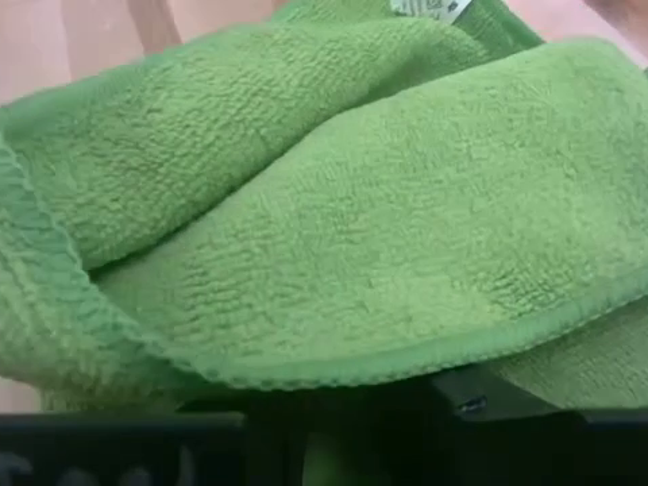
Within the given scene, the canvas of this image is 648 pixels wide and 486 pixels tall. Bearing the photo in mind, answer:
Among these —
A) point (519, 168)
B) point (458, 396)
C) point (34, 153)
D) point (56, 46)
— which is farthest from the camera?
point (56, 46)

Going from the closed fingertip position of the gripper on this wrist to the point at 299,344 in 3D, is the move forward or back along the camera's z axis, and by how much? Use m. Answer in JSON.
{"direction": "back", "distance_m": 0.028}

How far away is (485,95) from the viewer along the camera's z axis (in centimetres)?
12.0

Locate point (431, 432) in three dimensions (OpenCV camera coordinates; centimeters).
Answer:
(1.7, 3.0, 7.1)

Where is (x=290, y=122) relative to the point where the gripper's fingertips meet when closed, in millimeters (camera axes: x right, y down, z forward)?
(-11, -49, 1)

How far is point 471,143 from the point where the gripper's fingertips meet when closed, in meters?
0.056

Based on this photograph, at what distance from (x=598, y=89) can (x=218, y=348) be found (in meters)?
0.119

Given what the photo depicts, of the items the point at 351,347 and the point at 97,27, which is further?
the point at 97,27

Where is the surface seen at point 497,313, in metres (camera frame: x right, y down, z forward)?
(0.036, 0.015, 0.093)

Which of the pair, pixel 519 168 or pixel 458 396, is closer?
pixel 458 396

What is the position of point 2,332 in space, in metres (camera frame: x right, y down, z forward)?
(-0.054, 0.015, 0.069)

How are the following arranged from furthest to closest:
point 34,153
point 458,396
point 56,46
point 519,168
point 56,46 > point 519,168 > point 34,153 > point 458,396

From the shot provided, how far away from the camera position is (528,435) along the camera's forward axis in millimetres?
48

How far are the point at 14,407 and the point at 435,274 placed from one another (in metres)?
0.104

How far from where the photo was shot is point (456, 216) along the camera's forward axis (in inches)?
4.05

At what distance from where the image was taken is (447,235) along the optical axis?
0.100 m

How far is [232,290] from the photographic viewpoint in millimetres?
85

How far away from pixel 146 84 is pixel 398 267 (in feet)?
0.232

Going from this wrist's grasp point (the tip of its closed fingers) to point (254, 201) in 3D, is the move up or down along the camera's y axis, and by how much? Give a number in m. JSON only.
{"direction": "up", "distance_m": 0.028}

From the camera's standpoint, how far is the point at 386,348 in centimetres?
8.3

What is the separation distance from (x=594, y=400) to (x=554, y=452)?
73 mm

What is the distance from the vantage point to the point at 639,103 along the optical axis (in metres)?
0.121

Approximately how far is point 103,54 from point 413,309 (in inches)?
6.13

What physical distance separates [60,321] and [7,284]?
11 millimetres

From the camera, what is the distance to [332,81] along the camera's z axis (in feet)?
0.389

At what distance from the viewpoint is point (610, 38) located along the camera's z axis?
0.189m
